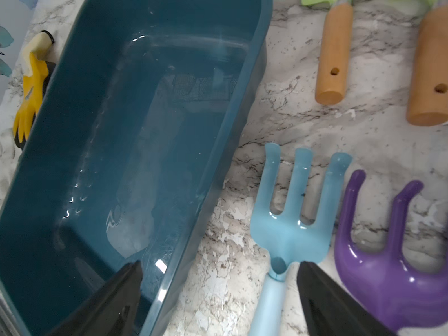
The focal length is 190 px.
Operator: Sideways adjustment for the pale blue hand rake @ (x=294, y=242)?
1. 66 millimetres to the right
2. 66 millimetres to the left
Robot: 1.
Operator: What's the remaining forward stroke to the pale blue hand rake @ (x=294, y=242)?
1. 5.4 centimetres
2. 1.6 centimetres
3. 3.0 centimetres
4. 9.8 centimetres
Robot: 1.
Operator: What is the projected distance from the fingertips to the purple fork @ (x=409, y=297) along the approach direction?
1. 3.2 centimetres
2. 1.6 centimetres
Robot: 2.
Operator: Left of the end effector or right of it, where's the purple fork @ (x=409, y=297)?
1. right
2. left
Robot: 1.
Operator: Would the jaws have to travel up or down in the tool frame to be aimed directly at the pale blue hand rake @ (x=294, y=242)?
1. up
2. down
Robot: 2.
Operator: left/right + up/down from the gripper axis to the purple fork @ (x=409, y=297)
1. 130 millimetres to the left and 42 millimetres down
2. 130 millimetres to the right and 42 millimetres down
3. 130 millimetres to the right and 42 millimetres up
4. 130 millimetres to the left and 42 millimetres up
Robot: 2.
